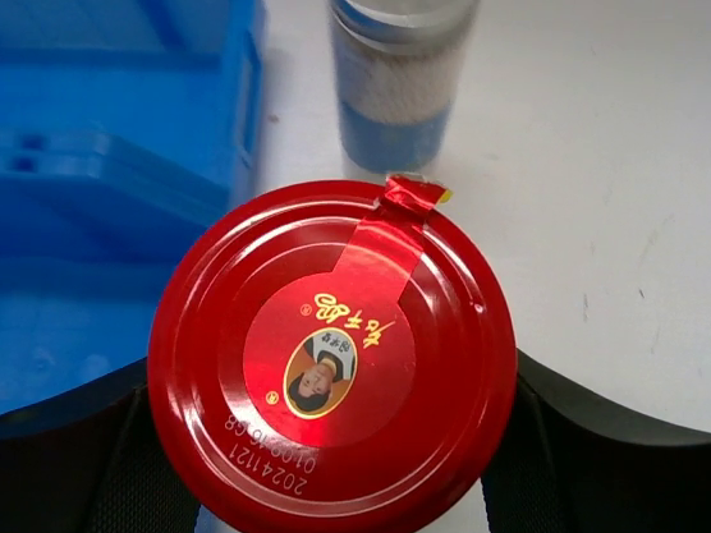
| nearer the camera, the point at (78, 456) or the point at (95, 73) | The point at (78, 456) |
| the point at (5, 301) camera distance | 0.30 meters |
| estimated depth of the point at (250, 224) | 0.09 meters |
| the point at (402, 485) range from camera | 0.08 meters |
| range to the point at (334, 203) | 0.09 meters |
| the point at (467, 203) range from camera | 0.31 meters |
